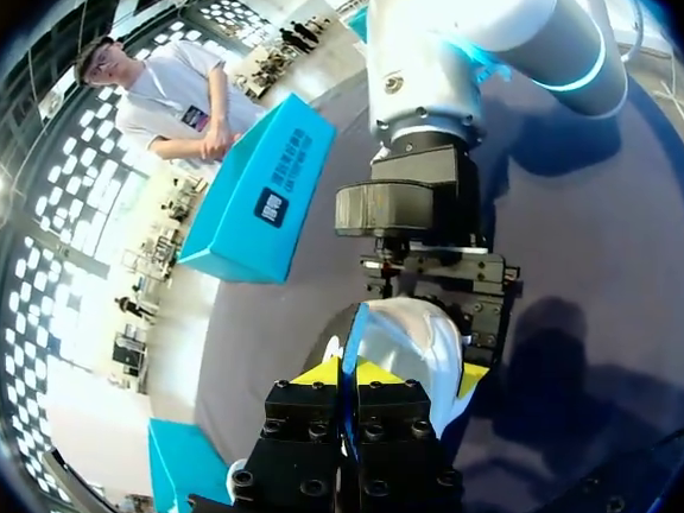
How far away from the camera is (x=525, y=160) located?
210 millimetres

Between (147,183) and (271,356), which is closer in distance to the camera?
(271,356)

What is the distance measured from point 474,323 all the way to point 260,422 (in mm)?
356

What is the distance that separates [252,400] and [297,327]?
16.7cm

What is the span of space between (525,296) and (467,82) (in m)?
0.179

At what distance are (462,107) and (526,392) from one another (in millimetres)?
221

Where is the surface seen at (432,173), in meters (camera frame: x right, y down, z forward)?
(0.057, -0.052, 0.145)

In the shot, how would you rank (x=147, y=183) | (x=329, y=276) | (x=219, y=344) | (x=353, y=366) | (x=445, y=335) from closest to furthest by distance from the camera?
(x=353, y=366), (x=445, y=335), (x=329, y=276), (x=219, y=344), (x=147, y=183)

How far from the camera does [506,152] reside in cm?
23.0

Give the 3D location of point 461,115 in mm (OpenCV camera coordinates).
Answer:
(79, -95, 136)

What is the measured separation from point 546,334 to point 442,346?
0.110 metres

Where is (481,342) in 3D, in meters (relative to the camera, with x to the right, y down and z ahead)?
(0.094, 0.058, 0.143)

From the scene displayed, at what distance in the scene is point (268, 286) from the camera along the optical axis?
447 mm

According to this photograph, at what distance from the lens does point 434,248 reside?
6.48 inches

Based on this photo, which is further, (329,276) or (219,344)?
(219,344)

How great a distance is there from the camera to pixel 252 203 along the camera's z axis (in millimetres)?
375

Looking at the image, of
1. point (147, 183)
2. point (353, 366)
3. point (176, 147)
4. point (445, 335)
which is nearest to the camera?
point (353, 366)

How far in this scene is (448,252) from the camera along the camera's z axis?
0.511ft

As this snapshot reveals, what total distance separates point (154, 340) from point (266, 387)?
7.281 metres

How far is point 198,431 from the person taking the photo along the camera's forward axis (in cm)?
44.1

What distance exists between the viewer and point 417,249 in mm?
174

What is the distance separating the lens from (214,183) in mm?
595

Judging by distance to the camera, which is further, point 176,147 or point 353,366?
point 176,147
